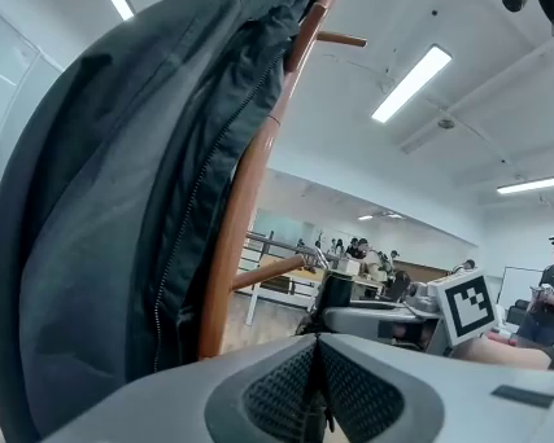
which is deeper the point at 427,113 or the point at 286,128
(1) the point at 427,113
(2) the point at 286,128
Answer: (2) the point at 286,128
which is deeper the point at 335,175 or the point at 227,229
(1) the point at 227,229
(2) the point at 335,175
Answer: (2) the point at 335,175
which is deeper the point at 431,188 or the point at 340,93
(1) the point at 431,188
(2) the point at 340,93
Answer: (1) the point at 431,188
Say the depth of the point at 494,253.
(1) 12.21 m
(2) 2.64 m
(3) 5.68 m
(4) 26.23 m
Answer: (2) 2.64 m
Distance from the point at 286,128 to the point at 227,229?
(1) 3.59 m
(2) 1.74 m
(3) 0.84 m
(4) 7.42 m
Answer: (1) 3.59 m
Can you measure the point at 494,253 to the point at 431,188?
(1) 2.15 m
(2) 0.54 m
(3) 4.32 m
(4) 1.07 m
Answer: (1) 2.15 m
